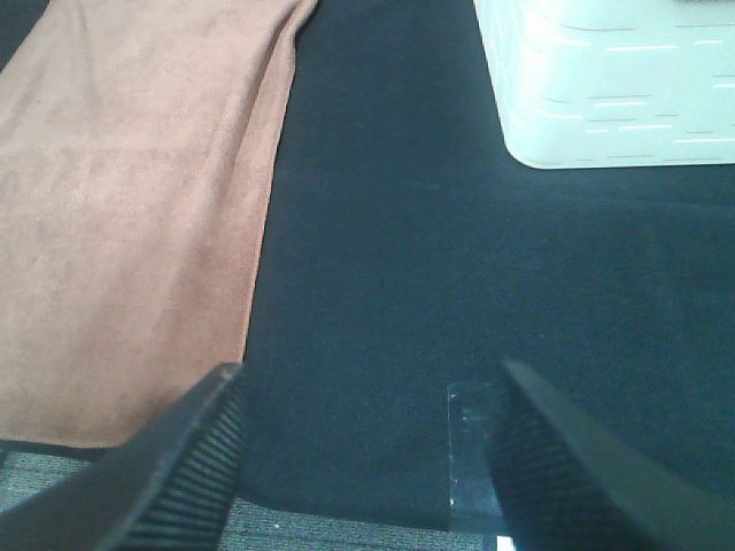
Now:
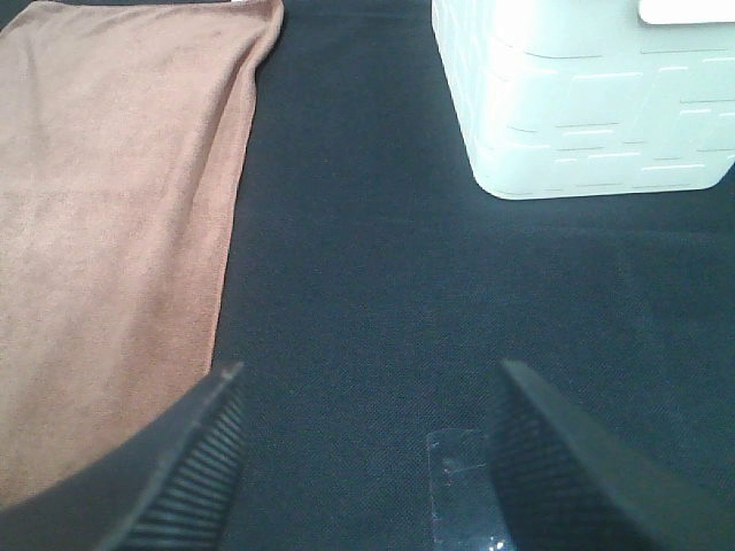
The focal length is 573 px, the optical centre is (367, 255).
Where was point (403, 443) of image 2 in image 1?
[426, 392]
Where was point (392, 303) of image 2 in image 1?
[420, 264]
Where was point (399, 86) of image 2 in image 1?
[436, 53]
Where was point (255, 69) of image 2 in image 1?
[295, 34]
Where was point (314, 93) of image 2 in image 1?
[352, 59]
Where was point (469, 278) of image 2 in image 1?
[495, 243]
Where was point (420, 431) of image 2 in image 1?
[442, 382]
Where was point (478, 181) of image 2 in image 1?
[509, 150]
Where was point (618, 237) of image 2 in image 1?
[645, 208]
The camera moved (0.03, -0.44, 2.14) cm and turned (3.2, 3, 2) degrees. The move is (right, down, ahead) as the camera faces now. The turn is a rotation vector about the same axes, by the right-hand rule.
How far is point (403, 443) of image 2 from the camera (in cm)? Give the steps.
In image 1: (426, 392)
Lens distortion: small
Corrected for the turn = (426, 392) rotated by (-3.2, -3, -2) degrees = (402, 424)
Disparity in y = 424 - 443 = -19 px
Pixels from centre = 424 - 255 = 169 px
Depth = (focal length × move down - pixels from centre × move ahead) / disparity = (573 × (-0.44) - 169 × 2.14) / (-19) = (-252.12 - 361.66) / (-19) = -613.78 / (-19) = 32.3 cm
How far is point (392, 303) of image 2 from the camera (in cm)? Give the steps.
In image 1: (420, 264)
Lens distortion: small
Corrected for the turn = (420, 264) rotated by (-3.2, -3, -2) degrees = (391, 295)
Disparity in y = 295 - 303 = -8 px, too small to triangulate
Estimated depth ≈ 38.7 cm
